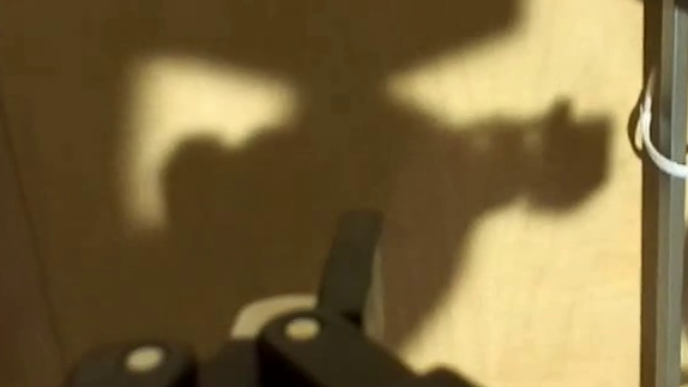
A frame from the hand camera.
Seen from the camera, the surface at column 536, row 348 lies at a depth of 38.6 centimeters.
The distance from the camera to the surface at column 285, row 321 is 11.8 centimeters.
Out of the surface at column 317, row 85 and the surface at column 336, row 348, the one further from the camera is the surface at column 317, row 85.
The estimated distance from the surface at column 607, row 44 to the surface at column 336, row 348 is 25.8 centimeters.
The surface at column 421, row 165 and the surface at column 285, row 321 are 21.9 centimeters apart.
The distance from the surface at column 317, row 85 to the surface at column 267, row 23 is 2.8 centimeters.
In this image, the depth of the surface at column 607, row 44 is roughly 33.6 centimeters.
